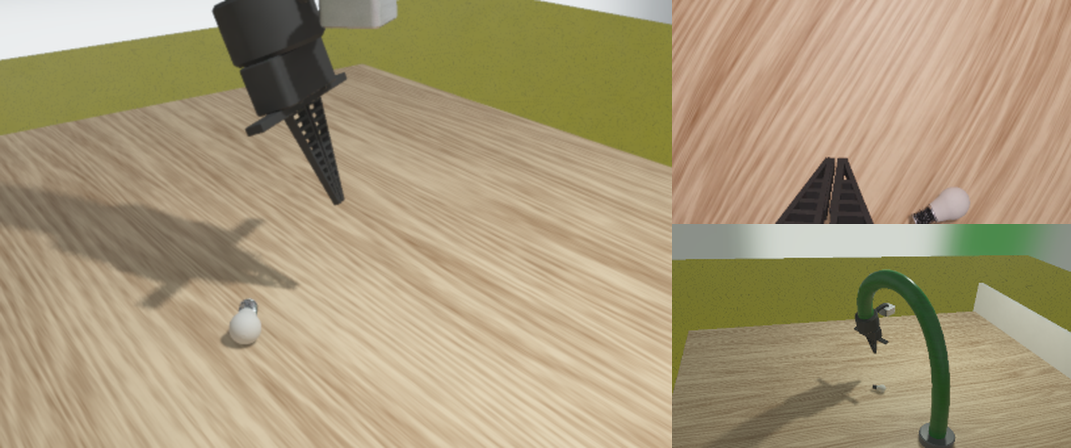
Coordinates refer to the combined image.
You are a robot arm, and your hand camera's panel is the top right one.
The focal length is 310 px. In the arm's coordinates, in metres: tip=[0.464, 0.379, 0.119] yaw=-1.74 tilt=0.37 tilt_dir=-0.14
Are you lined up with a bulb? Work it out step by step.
Bulb: pixel (944, 207)
Going straight down, the gripper lands at: (849, 141)
Error right in the image: about 0.063 m
Error up in the image: about -0.041 m
Image right, in the arm's axes = (cos(yaw), sin(yaw)) = (cos(-1.74), sin(-1.74)) = (-0.168, -0.986)
Image up, in the arm's axes = (-sin(yaw), cos(yaw)) = (0.986, -0.168)
Move = error right * image right + error up * image up = 0.063 * (-0.168, -0.986) + (-0.041) * (0.986, -0.168) = (-0.051, -0.055) m
Goal = tip + move = (0.464, 0.379) + (-0.051, -0.055) = (0.413, 0.324) m
Length of the move = sqrt((-0.051)^2 + (-0.055)^2) = 0.075 m
Lined up (within 0.02 m)? 0.075 >= 0.02, so no
